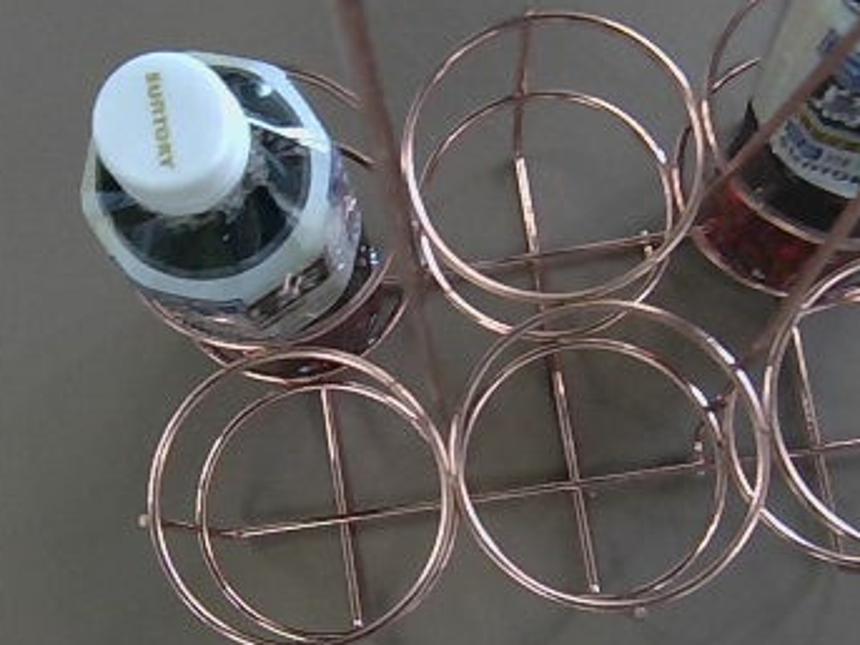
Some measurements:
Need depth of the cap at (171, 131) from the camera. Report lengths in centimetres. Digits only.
22.5
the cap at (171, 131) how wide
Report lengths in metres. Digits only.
0.031
